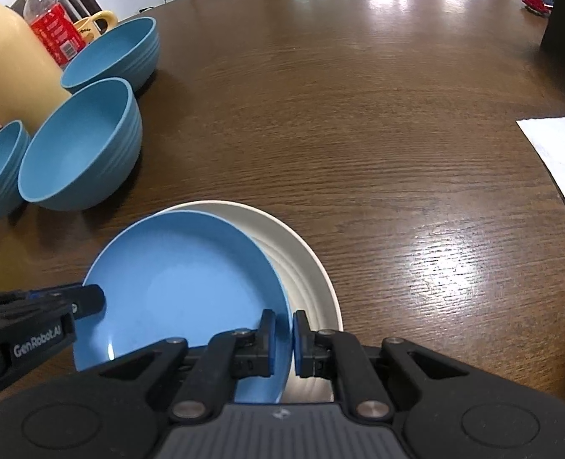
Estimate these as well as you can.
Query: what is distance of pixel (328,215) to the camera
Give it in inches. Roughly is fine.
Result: 9 inches
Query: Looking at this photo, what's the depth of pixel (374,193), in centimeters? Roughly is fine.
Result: 24 centimeters
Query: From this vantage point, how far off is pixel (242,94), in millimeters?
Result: 310 millimeters
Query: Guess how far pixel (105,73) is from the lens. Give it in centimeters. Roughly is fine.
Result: 28 centimeters
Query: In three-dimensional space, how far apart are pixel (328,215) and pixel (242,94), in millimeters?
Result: 171 millimeters
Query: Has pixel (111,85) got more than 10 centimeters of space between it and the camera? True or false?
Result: true
